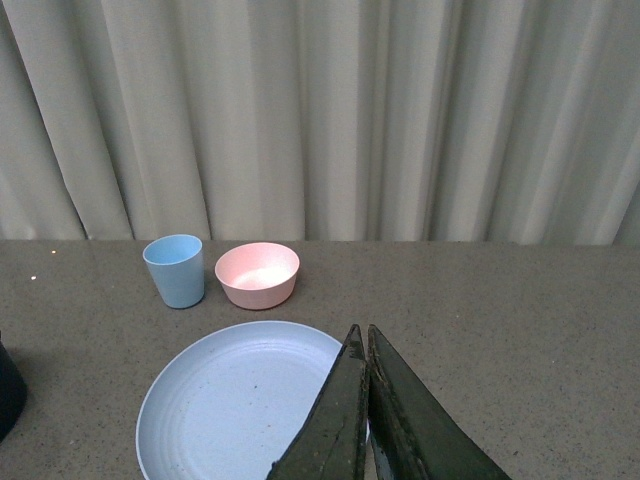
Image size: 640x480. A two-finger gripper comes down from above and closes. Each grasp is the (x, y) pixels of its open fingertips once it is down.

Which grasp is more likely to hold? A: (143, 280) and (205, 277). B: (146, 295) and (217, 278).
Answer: A

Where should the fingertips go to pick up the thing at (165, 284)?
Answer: [[152, 287], [211, 268]]

